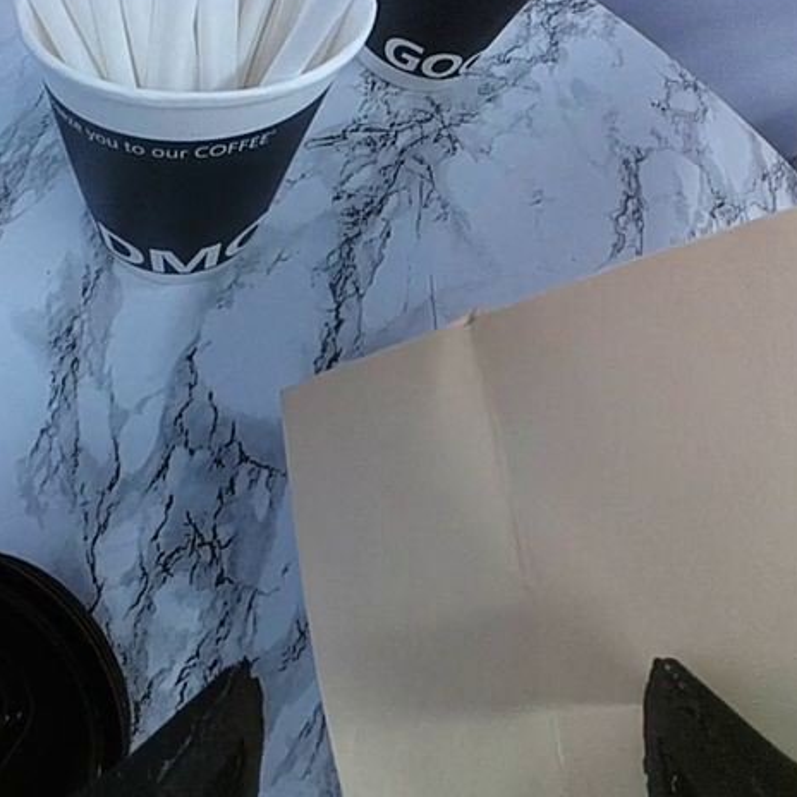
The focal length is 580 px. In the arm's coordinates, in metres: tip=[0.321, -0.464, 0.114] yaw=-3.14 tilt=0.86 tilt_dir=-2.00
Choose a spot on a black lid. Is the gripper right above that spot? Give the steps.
Black lid: at (7, 689)
Going straight down, the gripper lands at: (323, 644)
Gap right in the picture ~ -0.097 m
Gap up in the picture ~ -0.016 m
Picture right, in the arm's axes = (cos(yaw), sin(yaw)) = (cos(-3.14), sin(-3.14)) = (-1.000, -0.002)
Picture up, in the arm's axes = (-sin(yaw), cos(yaw)) = (0.002, -1.000)
Move = gap right * picture right + gap up * picture up = -0.097 * (-1.000, -0.002) + (-0.016) * (0.002, -1.000) = (0.097, 0.016) m
Goal = tip + move = (0.321, -0.464) + (0.097, 0.016) = (0.418, -0.448) m
Distance to move = sqrt(0.097**2 + 0.016**2) = 0.098 m
Lined up (within 0.02 m)? 0.098 >= 0.02, so no
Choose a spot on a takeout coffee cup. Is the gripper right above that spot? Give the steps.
Takeout coffee cup: at (179, 170)
Going straight down, the gripper lands at: (323, 644)
Gap right in the picture ~ -0.061 m
Gap up in the picture ~ 0.111 m
Picture right, in the arm's axes = (cos(yaw), sin(yaw)) = (cos(-3.14), sin(-3.14)) = (-1.000, -0.002)
Picture up, in the arm's axes = (-sin(yaw), cos(yaw)) = (0.002, -1.000)
Move = gap right * picture right + gap up * picture up = -0.061 * (-1.000, -0.002) + 0.111 * (0.002, -1.000) = (0.061, -0.111) m
Goal = tip + move = (0.321, -0.464) + (0.061, -0.111) = (0.382, -0.575) m
Distance to move = sqrt(0.061**2 + (-0.111)**2) = 0.127 m
Lined up (within 0.02 m)? 0.127 >= 0.02, so no
